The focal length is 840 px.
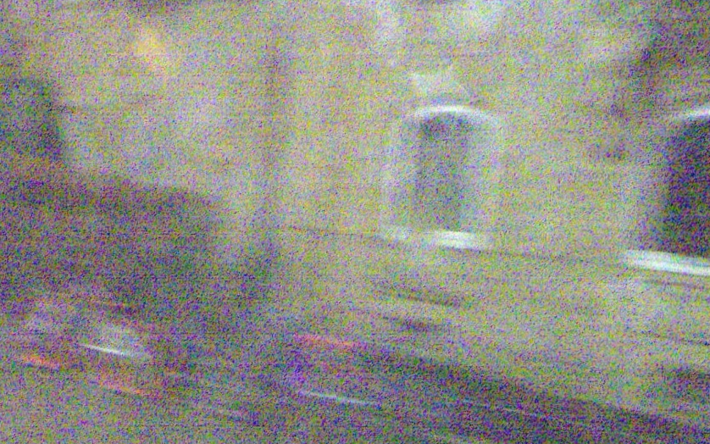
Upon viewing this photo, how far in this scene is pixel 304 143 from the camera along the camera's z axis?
1301cm

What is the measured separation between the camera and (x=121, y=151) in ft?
47.8

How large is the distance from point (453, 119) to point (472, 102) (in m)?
0.54

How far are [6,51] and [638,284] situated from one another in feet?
35.2

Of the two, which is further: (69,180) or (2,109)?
(2,109)

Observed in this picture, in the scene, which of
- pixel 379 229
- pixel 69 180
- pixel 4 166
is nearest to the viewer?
pixel 4 166

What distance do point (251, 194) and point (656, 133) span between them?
5776 mm

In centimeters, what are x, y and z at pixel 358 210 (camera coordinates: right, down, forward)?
(3, -17, 1291)

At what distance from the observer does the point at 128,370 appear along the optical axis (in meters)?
6.98

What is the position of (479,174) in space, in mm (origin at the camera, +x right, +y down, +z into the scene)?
(1768, -664, 12805)

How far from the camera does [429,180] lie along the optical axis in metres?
13.3

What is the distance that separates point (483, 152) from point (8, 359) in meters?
7.77

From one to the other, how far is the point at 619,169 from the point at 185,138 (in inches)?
266

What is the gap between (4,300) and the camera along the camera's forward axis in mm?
7894

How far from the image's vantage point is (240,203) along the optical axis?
13.5 metres

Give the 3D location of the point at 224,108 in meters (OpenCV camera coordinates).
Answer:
(-2.16, -1.83, 13.79)

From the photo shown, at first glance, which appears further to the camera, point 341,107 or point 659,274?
point 341,107

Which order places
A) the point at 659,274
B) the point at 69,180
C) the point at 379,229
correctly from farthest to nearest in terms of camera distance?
the point at 379,229, the point at 659,274, the point at 69,180

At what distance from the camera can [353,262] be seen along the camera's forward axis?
505 inches

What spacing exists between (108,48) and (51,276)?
741 centimetres

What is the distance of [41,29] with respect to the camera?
583 inches

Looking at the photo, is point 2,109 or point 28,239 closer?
point 28,239

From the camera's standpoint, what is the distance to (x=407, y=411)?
6.64 metres
